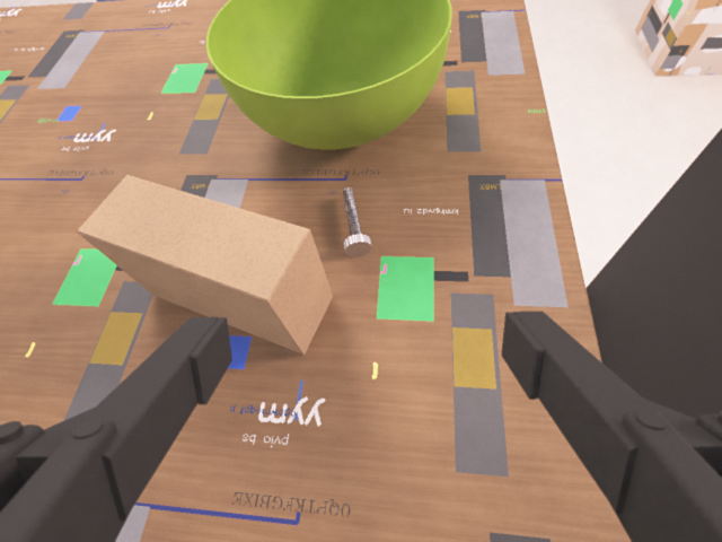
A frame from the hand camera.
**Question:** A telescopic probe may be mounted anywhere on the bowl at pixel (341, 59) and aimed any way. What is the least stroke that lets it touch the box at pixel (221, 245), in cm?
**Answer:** 8.0 cm

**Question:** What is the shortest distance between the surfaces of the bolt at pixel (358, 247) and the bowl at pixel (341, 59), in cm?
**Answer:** 3.0 cm

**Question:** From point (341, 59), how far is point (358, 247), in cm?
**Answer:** 21.0 cm

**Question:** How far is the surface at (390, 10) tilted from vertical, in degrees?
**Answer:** 19°

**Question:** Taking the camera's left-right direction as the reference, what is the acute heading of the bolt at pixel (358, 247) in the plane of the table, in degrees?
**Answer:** 81°

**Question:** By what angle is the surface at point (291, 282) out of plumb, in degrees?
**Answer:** 0°

